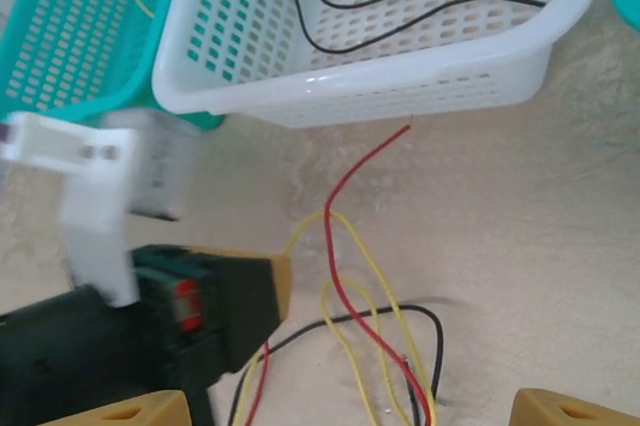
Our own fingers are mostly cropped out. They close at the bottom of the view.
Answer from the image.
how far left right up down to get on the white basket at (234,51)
8.7 cm left and 4.1 cm up should do it.
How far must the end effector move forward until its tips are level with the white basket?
It's 30.6 cm.
